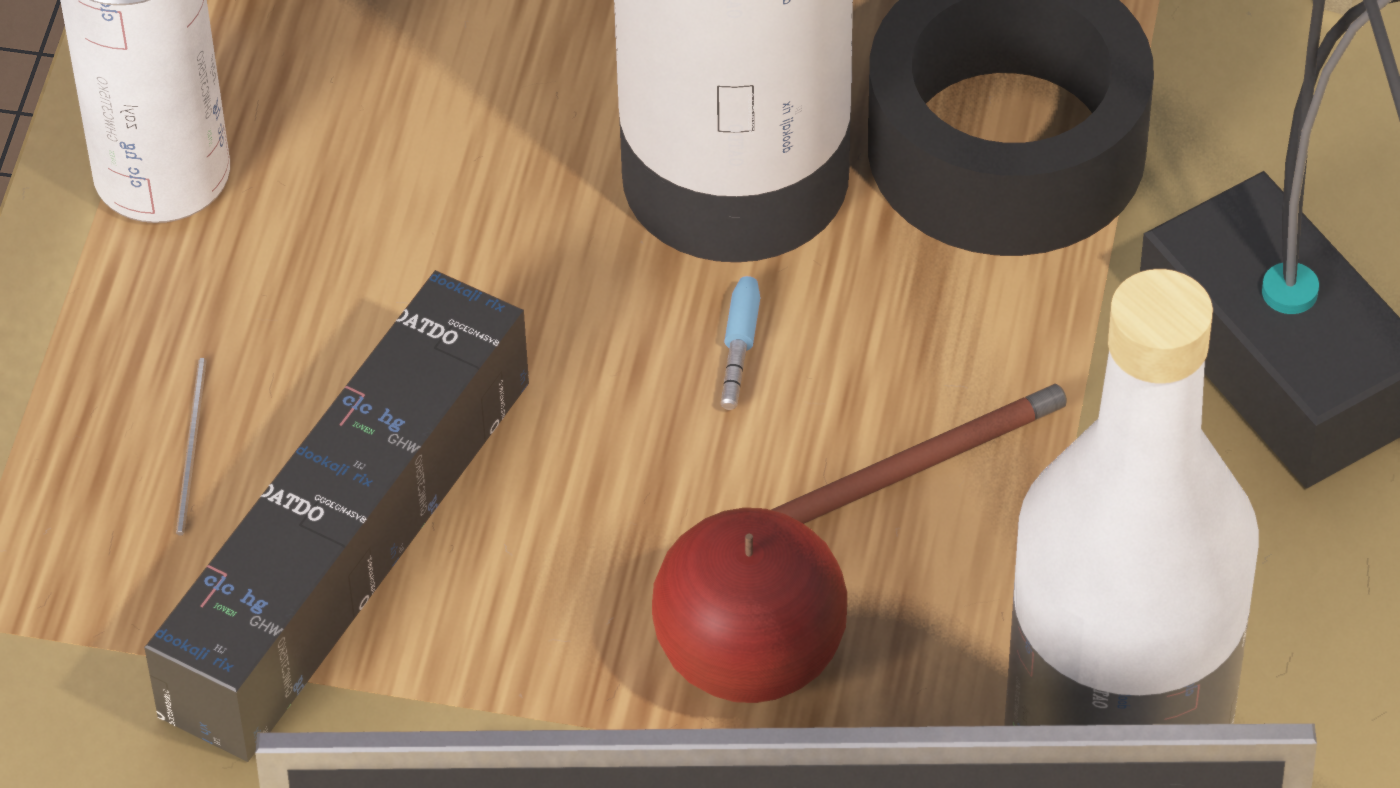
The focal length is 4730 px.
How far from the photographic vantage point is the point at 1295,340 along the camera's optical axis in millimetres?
1722

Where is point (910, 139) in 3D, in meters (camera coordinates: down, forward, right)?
(-0.096, 1.774, 0.079)

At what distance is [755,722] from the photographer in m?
1.676

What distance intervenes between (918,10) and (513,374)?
21.7 cm

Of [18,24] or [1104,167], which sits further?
[18,24]

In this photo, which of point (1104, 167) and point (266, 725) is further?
point (1104, 167)

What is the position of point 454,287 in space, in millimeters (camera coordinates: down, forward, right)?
(-39, 1737, -90)

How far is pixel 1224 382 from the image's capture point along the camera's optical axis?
5.749 feet

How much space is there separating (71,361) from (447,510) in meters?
0.160

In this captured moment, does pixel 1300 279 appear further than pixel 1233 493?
Yes

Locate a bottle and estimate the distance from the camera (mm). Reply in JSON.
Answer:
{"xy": [1136, 541], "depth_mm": 1457}

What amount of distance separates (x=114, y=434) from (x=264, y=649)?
152mm

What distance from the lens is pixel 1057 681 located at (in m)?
1.513

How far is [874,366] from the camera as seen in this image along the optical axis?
5.809 ft

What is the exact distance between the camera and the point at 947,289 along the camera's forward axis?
1792 millimetres

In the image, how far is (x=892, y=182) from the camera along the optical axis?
5.921 feet

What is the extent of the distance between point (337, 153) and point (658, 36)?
0.181 meters

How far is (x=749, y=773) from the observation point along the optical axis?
1.435m
